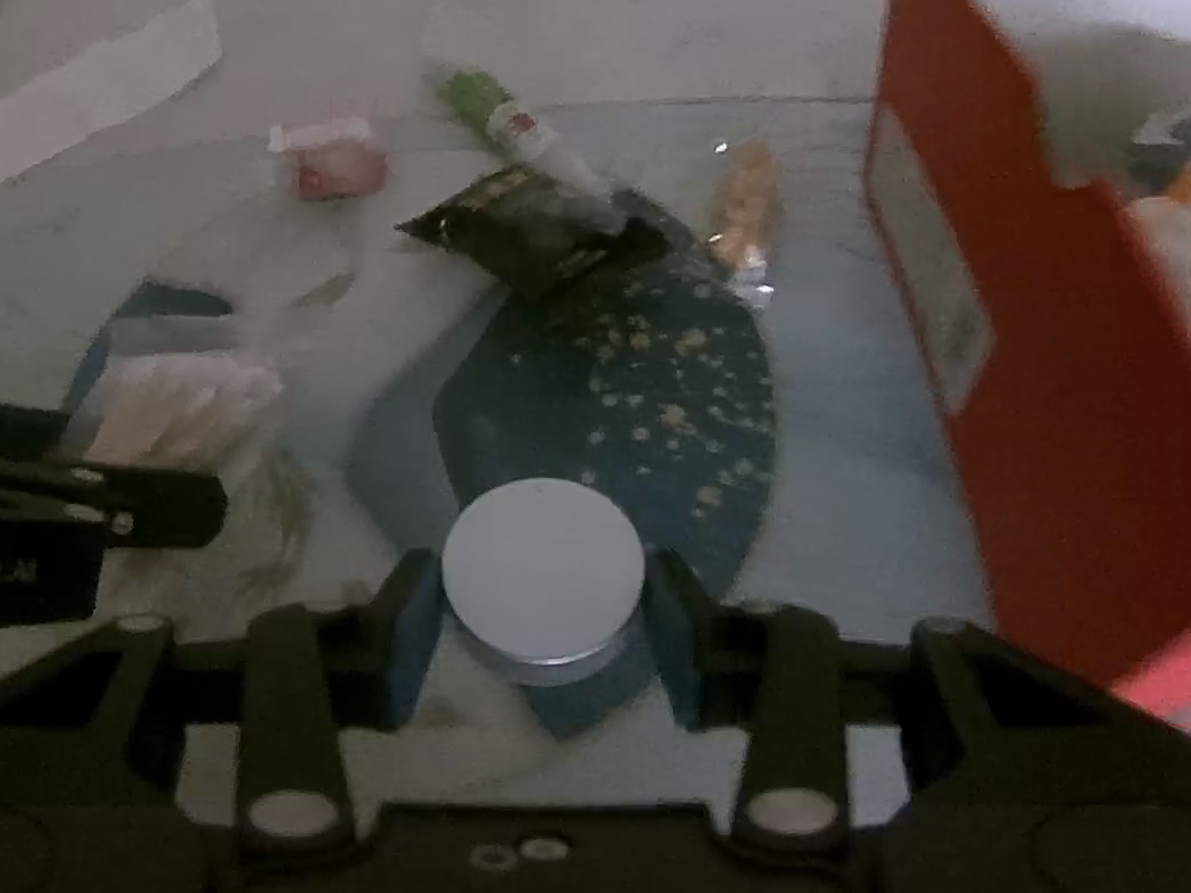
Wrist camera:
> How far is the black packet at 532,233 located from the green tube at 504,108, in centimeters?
8.9 cm.
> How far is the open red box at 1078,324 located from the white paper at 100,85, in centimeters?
47.3 cm.
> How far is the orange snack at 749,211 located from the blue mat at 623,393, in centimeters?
7.7 cm.
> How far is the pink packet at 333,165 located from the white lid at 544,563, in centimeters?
22.0 cm.
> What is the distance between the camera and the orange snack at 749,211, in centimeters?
27.2 cm.
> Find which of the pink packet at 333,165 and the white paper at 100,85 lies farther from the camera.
The white paper.
